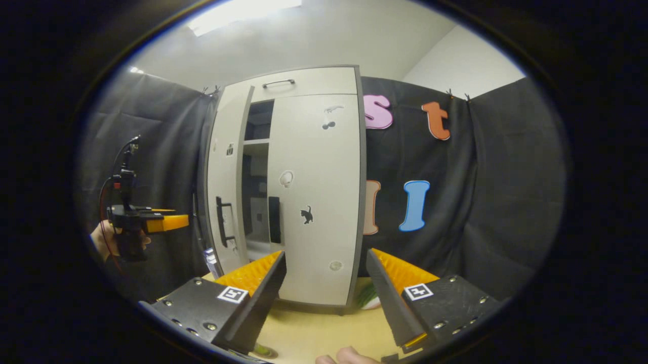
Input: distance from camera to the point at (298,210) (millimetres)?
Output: 440 mm
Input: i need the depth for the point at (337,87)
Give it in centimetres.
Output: 42.1 cm
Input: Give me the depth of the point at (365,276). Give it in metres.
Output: 0.867 m
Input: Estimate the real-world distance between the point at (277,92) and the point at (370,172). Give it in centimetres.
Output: 58.1 cm
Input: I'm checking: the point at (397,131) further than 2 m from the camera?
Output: No
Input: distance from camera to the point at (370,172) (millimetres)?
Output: 782 mm
